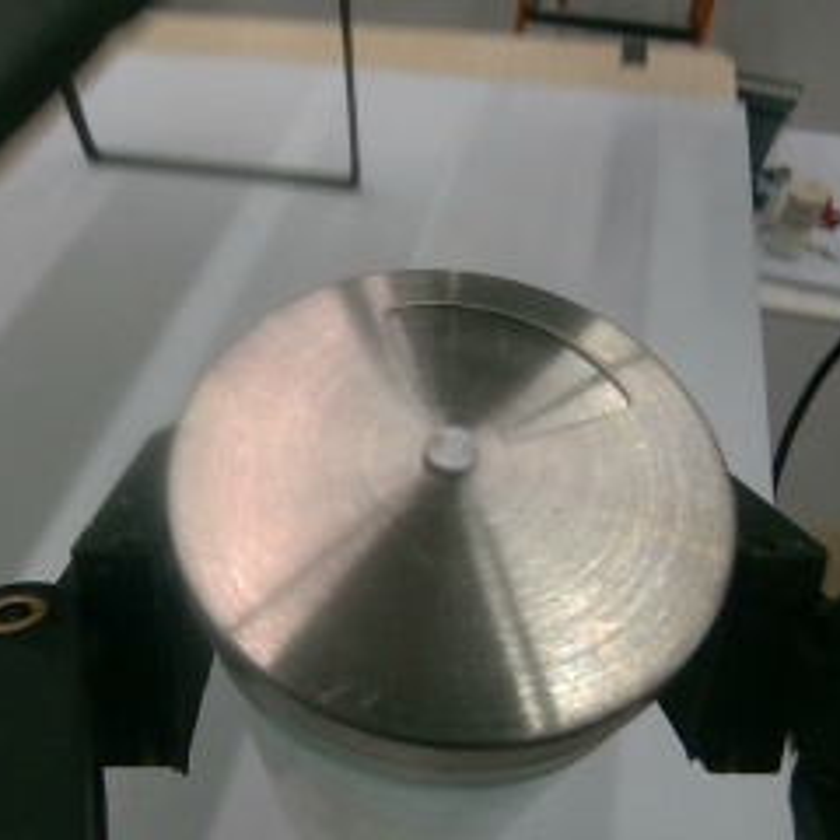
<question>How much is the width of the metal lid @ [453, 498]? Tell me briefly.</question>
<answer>Approximately 5.4 cm.</answer>
